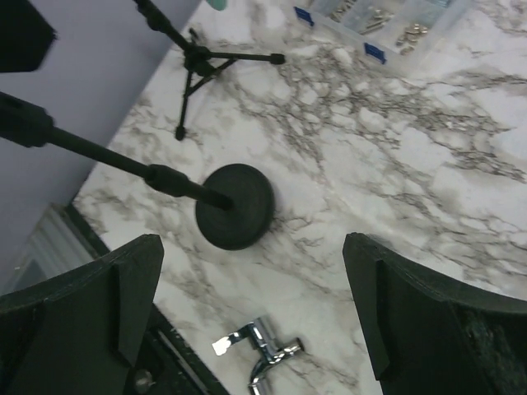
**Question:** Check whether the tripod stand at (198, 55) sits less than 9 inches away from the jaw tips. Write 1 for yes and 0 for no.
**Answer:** 0

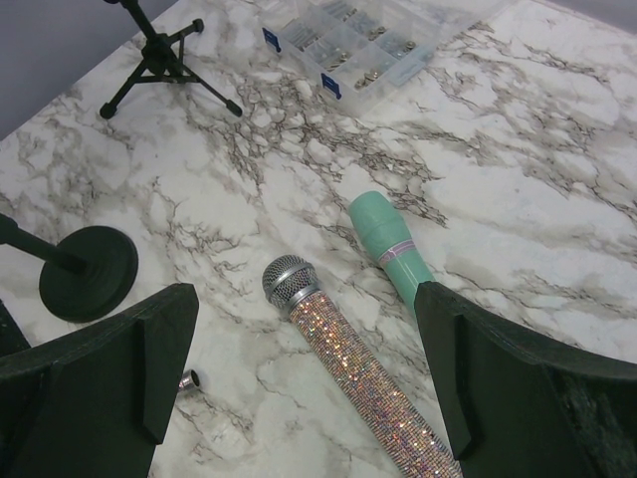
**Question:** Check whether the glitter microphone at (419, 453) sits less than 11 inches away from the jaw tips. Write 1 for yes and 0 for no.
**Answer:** 1

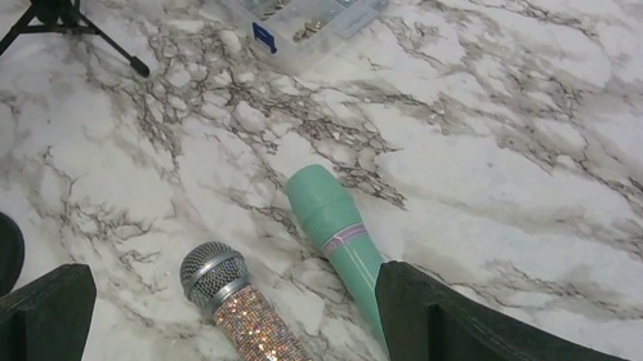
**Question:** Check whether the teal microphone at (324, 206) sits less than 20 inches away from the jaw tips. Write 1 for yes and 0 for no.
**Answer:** 1

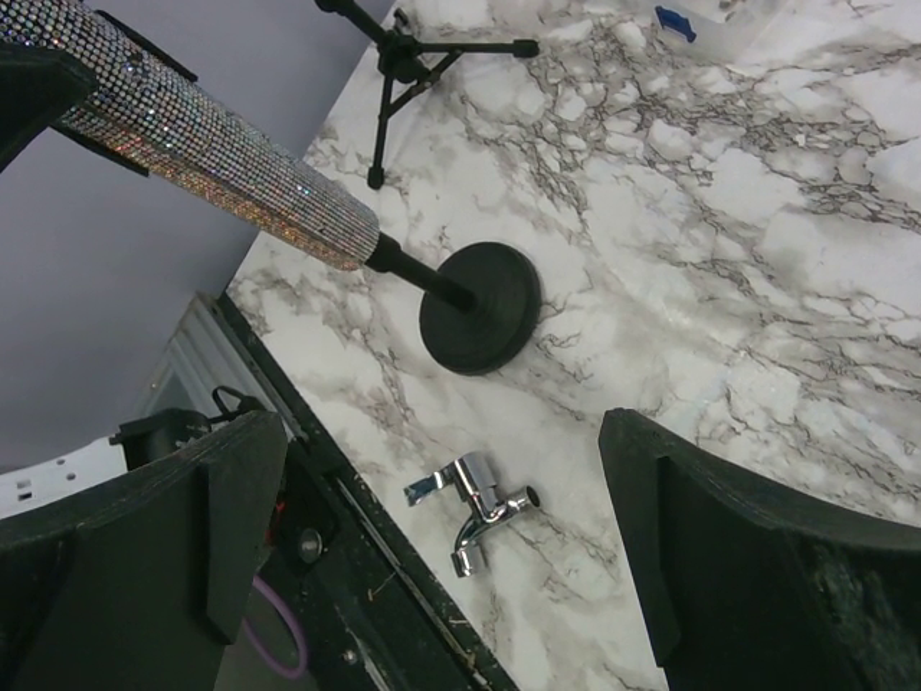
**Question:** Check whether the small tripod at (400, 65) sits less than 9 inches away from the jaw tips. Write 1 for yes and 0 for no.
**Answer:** 0

